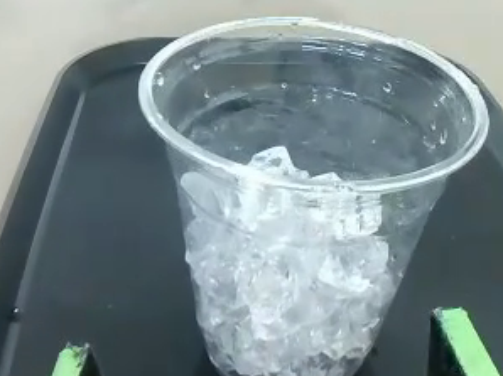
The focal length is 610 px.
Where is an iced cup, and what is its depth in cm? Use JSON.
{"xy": [318, 137], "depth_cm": 19.8}
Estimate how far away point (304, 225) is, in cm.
14.4
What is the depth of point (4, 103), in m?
0.346
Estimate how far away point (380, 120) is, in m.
0.190
